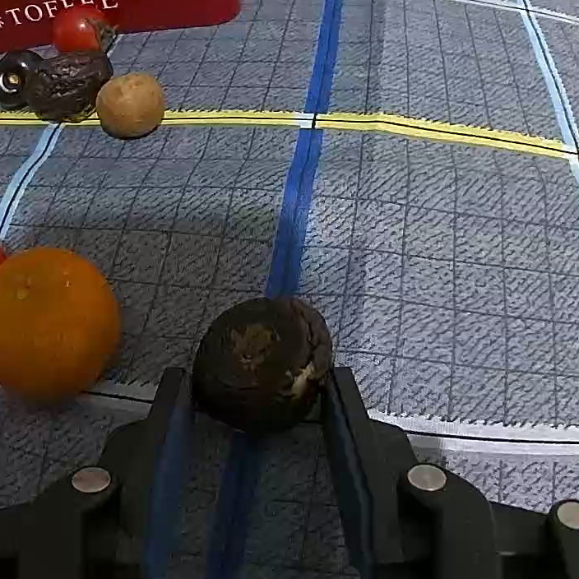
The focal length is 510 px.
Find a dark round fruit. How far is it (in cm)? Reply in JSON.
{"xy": [264, 364], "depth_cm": 11.2}
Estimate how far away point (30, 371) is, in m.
0.116
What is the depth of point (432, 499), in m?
0.071
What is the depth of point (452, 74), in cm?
19.4
